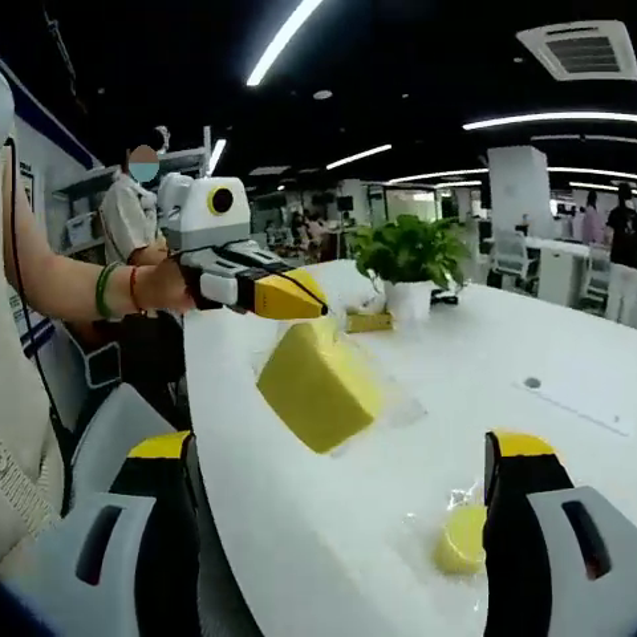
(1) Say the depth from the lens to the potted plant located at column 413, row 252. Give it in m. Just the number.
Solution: 0.729
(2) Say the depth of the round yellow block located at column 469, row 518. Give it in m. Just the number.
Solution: 0.215
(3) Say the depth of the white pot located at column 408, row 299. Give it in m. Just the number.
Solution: 0.790
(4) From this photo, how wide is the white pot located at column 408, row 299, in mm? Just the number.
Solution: 130
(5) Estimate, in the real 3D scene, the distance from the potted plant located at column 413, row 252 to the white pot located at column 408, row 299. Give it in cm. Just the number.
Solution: 13.7
